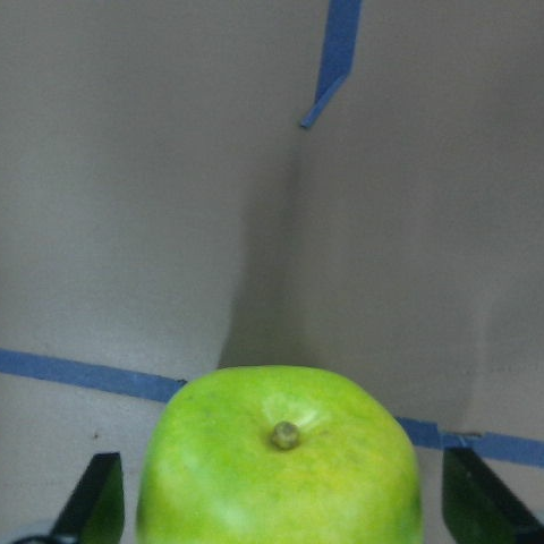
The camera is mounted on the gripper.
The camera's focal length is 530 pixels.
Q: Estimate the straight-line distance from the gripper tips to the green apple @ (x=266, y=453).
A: Distance is 32 mm.
